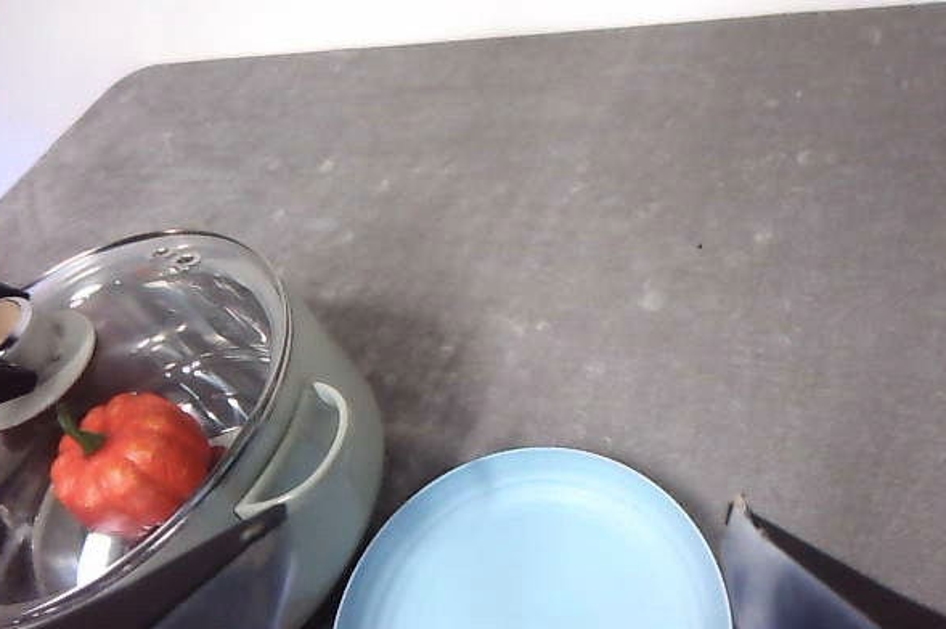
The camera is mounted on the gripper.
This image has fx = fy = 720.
Centering the tool tip on the orange-red pumpkin calls for a sideways translation of 19 cm left.
Centering the tool tip on the steamer calls for a sideways translation of 8 cm left.
For a straight-on approach to the plate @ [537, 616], shift the end effector 2 cm right and 18 cm down.
Only counting the approach direction, the steamer is forward of the fingertip plane by 17 cm.
The forward offset of the orange-red pumpkin from the gripper's fingertips along the gripper's axis is 22 cm.
